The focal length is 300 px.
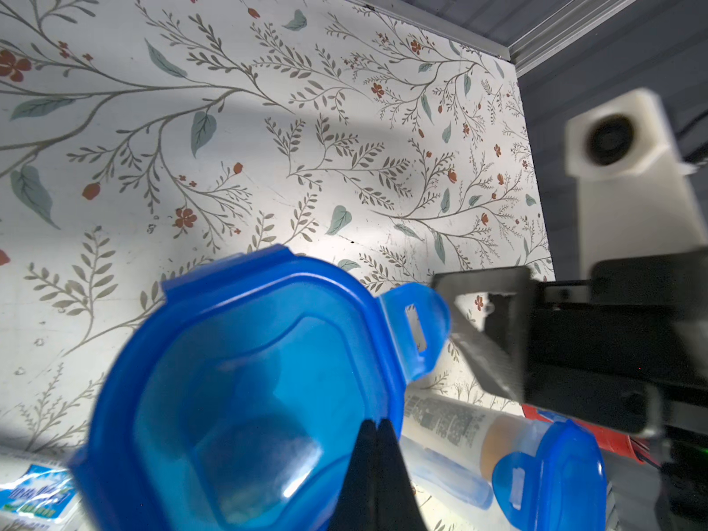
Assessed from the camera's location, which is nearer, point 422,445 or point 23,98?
point 23,98

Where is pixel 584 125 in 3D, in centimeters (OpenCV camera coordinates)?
(10.7, -6.1, 13.2)

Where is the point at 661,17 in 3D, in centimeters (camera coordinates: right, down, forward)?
(40.7, -30.8, 36.9)

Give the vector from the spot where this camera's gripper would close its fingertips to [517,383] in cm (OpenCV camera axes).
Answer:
(7.3, 0.3, 4.4)

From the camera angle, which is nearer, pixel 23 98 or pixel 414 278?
pixel 23 98

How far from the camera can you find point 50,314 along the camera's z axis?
0.169 metres

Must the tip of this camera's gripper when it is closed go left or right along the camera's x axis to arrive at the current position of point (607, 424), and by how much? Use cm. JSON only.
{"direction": "right", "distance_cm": 9.2}

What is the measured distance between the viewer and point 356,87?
0.294m

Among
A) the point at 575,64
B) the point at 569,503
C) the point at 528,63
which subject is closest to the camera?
the point at 569,503

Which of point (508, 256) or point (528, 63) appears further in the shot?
point (528, 63)

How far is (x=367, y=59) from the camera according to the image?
1.000 ft

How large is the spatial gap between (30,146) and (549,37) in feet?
2.074

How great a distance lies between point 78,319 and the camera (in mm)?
174

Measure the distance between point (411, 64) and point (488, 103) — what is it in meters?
0.150

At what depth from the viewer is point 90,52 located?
0.189 m

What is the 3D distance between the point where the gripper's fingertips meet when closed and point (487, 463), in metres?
0.132

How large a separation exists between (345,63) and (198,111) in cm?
14.9

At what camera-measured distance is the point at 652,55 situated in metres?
0.380

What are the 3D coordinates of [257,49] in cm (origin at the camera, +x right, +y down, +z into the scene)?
(-7.7, -16.3, 24.4)

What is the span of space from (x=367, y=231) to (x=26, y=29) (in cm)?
24.1

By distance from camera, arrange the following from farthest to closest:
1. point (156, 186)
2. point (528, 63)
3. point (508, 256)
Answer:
1. point (528, 63)
2. point (508, 256)
3. point (156, 186)

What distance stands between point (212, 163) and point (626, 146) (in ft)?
0.783

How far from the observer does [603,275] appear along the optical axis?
12.0 centimetres

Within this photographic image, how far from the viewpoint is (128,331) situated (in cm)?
18.5

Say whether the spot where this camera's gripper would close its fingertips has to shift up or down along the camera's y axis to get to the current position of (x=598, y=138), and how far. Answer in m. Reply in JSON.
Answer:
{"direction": "up", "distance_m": 0.105}

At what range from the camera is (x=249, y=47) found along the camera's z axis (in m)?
0.241
